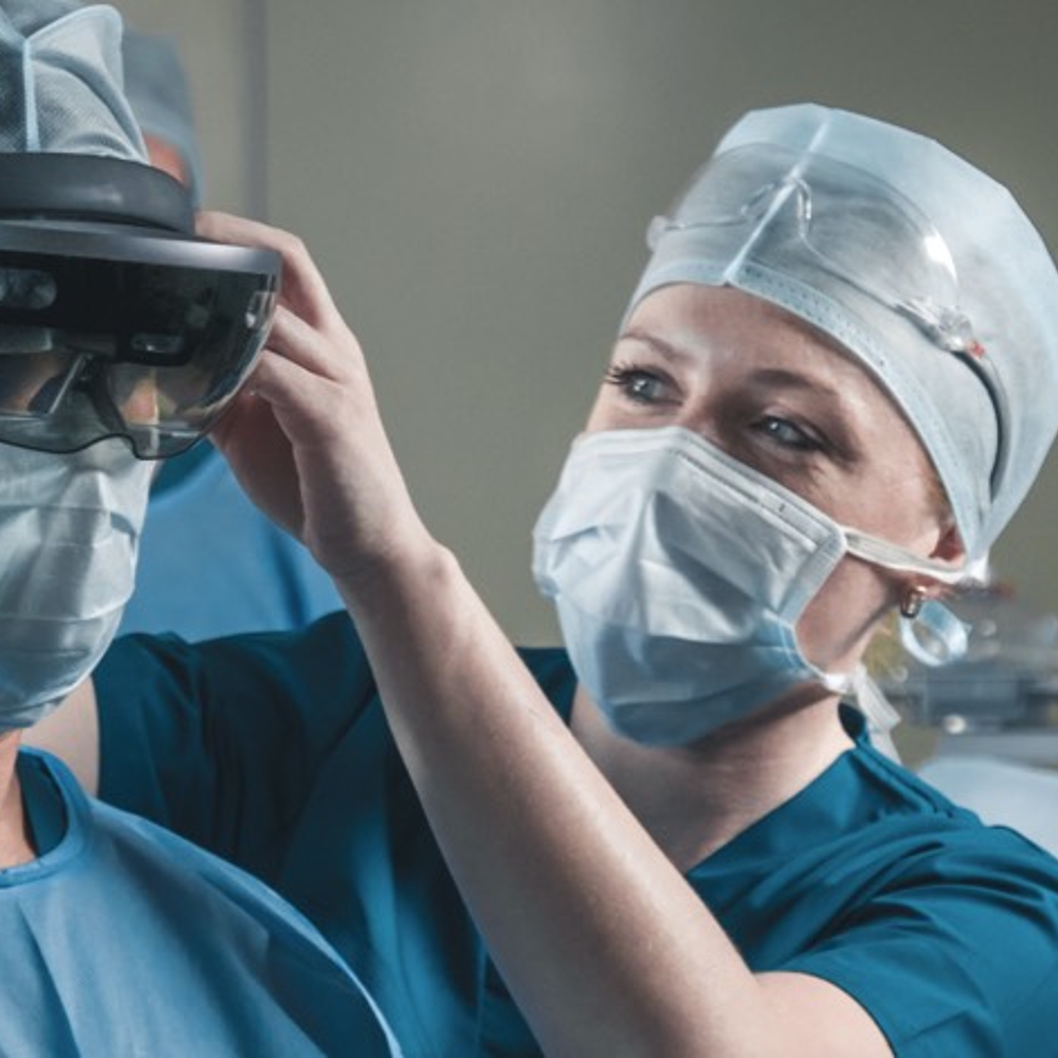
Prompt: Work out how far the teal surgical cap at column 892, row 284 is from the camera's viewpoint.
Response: 4.4 feet.

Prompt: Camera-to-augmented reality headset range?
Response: 3.3 feet.

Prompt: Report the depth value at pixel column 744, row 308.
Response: 4.4 feet.

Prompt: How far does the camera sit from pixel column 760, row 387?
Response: 4.4 feet.

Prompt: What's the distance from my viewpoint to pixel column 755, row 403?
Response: 4.4 feet.

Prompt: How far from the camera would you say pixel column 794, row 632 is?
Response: 4.5 feet.

